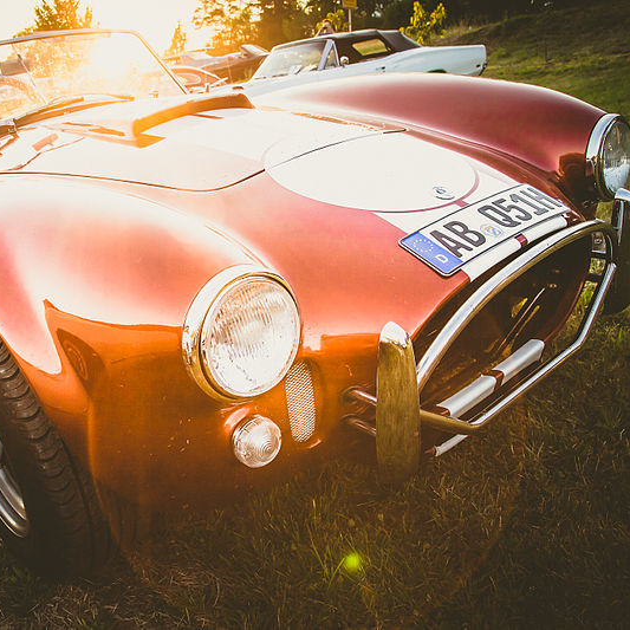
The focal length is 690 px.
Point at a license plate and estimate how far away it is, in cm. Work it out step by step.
Pixel: (480, 227)
Endpoints: (414, 254), (552, 197)
Size in the image = √((552 − 414)² + (254 − 197)²) = 149 px
Physical size ≈ 36.4 cm
Distance from the camera = focal length × physical size ÷ size in the image = 690 × 36.4 ÷ 149 = 168.6 cm
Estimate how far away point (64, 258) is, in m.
1.462
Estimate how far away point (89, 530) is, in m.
1.540
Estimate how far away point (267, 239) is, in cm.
159.5
